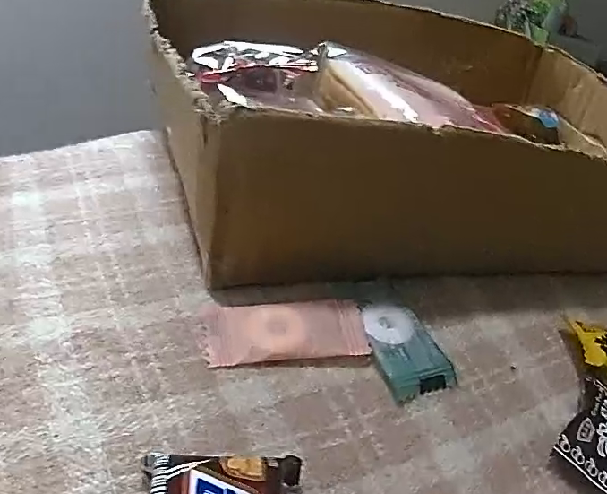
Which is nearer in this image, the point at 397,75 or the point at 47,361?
the point at 47,361

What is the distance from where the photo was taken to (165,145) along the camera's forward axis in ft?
0.828

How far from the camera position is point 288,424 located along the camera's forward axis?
0.468 ft

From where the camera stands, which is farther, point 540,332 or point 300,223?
point 540,332

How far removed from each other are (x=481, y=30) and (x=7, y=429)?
342 mm

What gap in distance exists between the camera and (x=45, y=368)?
0.463ft

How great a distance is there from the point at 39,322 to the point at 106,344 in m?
0.024

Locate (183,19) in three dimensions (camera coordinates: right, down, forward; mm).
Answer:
(-55, -123, 271)

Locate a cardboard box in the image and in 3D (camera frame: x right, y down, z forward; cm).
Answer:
[417,211], at (3.7, -1.3, 17.6)

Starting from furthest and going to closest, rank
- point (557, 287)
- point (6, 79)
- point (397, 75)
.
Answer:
point (6, 79) → point (397, 75) → point (557, 287)

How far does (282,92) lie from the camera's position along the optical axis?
204mm

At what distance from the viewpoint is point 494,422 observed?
0.517ft

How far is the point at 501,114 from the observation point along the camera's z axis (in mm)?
339

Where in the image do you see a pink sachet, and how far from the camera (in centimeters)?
(282, 333), 16.3 centimeters

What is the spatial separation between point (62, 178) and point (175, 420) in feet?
0.432

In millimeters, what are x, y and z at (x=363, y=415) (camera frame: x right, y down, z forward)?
(18, 46, 150)

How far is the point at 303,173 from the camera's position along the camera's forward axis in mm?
155

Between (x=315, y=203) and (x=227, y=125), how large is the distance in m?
0.037

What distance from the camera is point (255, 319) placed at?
0.166 metres
